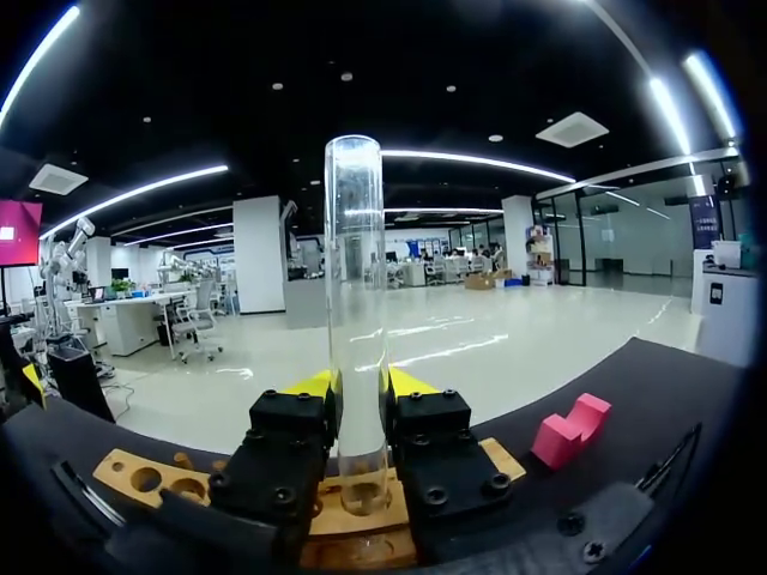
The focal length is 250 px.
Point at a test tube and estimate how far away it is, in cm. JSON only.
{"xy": [355, 264], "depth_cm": 9.7}
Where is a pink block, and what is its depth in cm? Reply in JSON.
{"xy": [557, 440], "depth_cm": 13.4}
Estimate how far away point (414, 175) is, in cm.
461.8
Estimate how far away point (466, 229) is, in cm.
562.7
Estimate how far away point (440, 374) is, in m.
1.965
